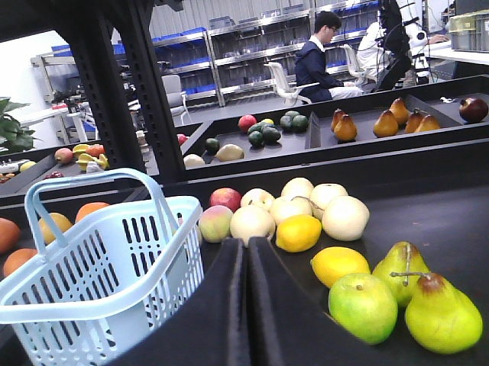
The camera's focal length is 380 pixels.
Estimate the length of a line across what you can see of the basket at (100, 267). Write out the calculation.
Physical size ≈ 24.5 cm
Opposite edges: (21, 267), (202, 267)
Size in pixels = 202 - 21 = 181 px
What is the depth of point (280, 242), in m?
0.68
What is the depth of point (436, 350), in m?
0.41
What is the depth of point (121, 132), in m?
1.01
